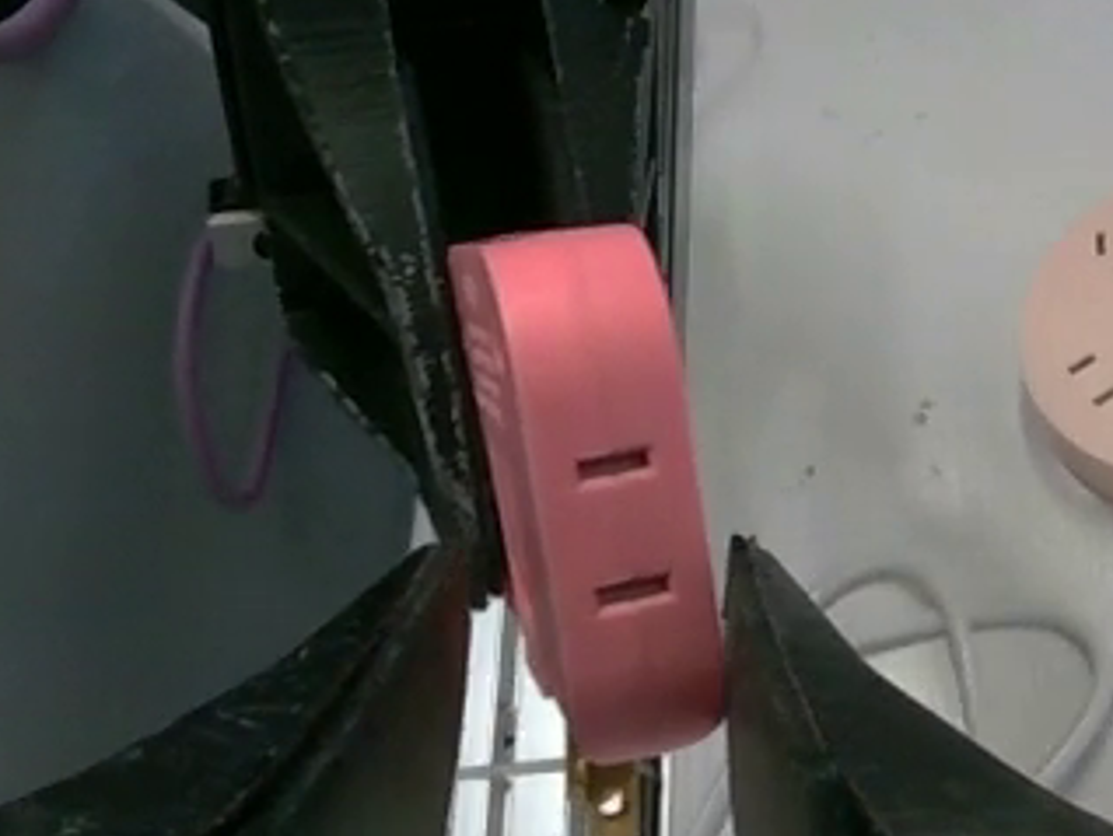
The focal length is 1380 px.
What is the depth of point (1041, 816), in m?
0.075
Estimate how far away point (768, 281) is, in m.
0.488
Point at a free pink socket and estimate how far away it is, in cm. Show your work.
Position in the image: (568, 323)
Opposite edges: (549, 232), (650, 755)
Size in pixels = √((650 - 549)² + (755 - 232)²) = 533 px
Physical size ≈ 5.5 cm
Distance from the camera = focal length · physical size / size in pixels = 1380 · 5.5 / 533 = 14.2 cm
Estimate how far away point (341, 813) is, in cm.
9.2
